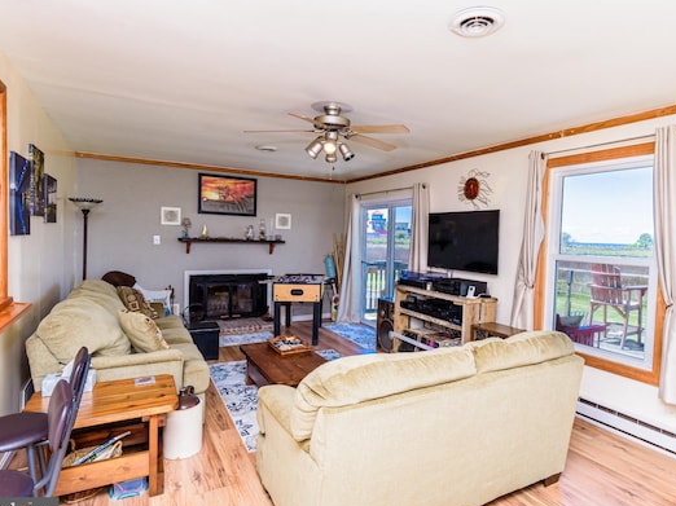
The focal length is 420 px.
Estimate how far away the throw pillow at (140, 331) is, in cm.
295.1
